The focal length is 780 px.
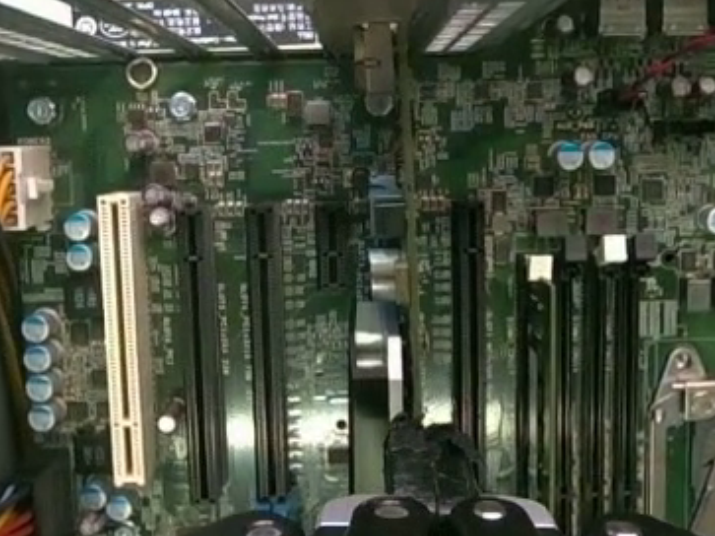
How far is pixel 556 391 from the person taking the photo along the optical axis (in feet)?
0.794

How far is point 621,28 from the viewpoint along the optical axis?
209 millimetres

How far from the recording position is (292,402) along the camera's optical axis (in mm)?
244

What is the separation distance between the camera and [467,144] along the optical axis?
9.12 inches

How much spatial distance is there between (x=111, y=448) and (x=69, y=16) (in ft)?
0.454

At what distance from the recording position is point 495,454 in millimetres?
245

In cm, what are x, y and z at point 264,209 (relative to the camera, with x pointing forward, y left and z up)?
(23.2, 2.7, 1.8)

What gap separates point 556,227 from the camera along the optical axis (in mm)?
232

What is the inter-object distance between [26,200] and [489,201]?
132 mm

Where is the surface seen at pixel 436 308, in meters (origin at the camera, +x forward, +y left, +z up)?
(0.240, -0.024, -0.012)

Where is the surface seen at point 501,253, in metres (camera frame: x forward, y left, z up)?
(0.236, -0.044, 0.005)

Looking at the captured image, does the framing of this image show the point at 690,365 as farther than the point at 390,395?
Yes

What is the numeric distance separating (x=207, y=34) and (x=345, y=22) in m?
0.047

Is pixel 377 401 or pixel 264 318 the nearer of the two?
pixel 377 401

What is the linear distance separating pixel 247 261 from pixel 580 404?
112 mm

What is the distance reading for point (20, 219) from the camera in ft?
0.700

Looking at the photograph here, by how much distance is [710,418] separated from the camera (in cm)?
24.3

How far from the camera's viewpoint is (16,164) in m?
0.210

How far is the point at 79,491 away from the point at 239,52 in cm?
14.2

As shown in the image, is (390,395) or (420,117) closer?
(390,395)

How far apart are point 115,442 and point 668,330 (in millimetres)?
171
